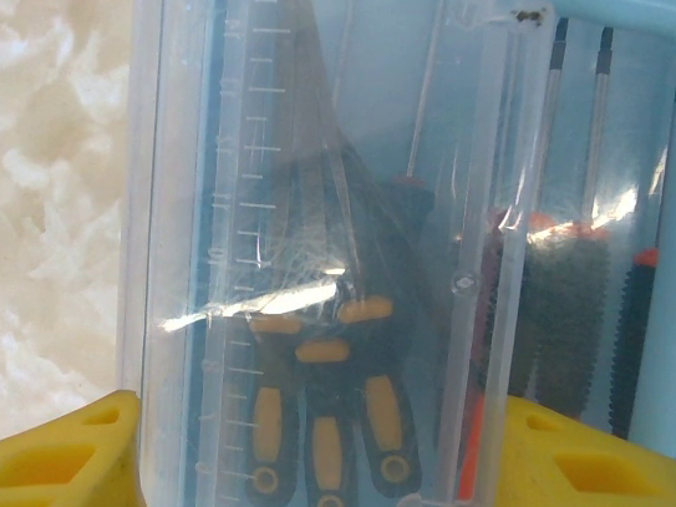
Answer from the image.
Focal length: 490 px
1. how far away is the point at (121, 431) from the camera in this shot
77 mm
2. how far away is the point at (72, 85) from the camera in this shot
217 mm
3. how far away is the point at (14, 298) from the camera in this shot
230 mm
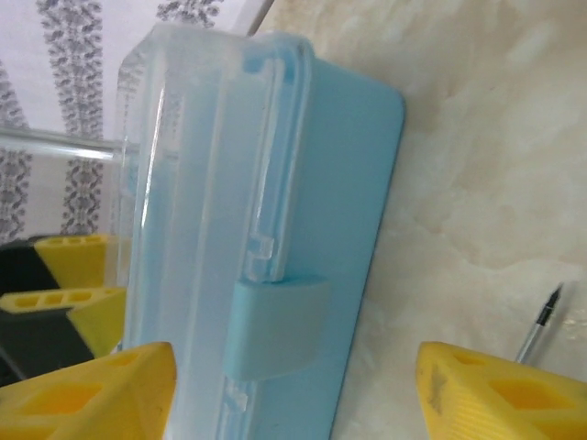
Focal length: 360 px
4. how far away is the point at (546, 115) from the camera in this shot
128 mm
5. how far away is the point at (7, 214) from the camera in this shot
724 mm
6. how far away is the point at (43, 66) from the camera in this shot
550 mm
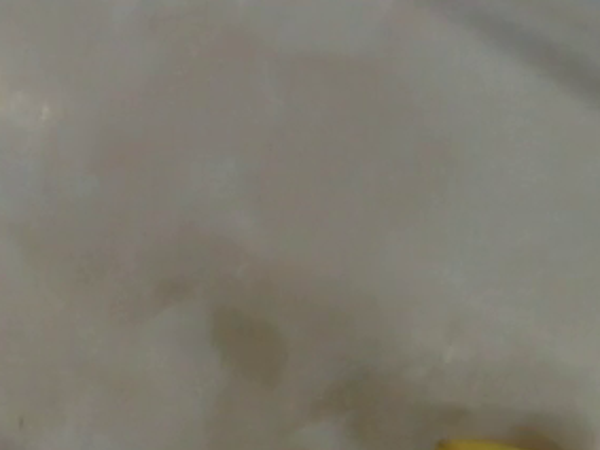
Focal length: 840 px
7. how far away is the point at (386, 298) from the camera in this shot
101 mm
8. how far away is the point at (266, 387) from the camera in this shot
101 mm
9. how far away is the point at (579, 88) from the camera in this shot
102 mm
